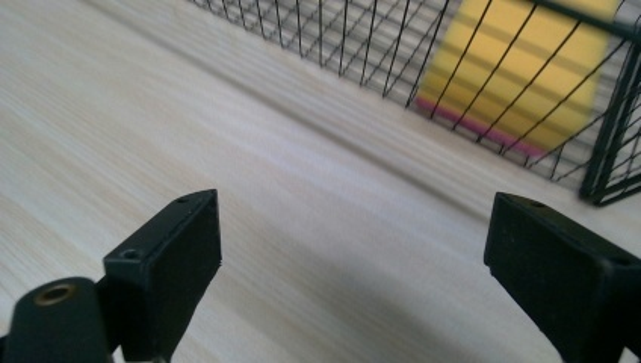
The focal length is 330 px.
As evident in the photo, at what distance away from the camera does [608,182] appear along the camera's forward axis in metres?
0.15

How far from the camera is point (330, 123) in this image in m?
0.17

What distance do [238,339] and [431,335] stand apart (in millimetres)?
78

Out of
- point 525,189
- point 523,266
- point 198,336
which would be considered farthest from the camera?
point 525,189

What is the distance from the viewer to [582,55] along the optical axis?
0.473ft

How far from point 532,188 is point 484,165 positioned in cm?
2.4

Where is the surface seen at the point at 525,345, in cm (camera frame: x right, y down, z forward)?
(8.1, 6.5, 12.9)

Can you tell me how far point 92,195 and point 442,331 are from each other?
0.17 meters

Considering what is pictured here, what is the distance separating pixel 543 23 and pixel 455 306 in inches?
5.35

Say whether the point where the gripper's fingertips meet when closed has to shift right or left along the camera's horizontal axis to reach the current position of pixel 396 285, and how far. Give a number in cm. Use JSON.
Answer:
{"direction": "right", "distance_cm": 2.4}

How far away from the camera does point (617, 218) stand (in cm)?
14.8

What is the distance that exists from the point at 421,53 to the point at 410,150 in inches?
2.50

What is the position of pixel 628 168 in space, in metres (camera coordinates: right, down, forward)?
(0.145, -0.006, 0.154)

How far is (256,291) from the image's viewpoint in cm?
13.9

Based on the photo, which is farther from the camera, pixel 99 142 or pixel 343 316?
pixel 99 142

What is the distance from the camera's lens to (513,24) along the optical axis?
0.15 meters

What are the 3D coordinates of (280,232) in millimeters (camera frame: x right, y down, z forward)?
(-18, 23, 149)

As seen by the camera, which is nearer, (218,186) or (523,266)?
(523,266)

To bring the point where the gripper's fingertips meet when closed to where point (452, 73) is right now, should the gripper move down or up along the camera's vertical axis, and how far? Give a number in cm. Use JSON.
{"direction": "up", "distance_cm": 5.6}

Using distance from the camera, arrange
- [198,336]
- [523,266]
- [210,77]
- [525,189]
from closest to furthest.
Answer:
[523,266] → [198,336] → [525,189] → [210,77]

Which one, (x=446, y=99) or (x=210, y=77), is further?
(x=210, y=77)

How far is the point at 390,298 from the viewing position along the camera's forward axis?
13.7cm

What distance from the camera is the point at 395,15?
0.655 ft

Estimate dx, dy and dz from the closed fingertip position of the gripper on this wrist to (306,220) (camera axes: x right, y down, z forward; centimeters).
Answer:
(-1.5, 1.1, 3.8)

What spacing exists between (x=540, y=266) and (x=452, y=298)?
0.07 meters

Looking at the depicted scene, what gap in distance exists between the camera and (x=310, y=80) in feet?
0.60

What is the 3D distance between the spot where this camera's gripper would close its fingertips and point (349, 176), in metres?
0.05
